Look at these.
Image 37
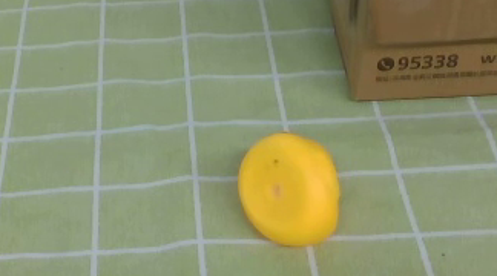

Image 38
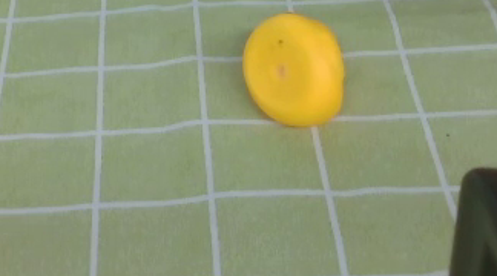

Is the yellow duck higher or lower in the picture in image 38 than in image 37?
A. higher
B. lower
A

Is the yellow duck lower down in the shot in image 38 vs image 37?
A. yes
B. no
B

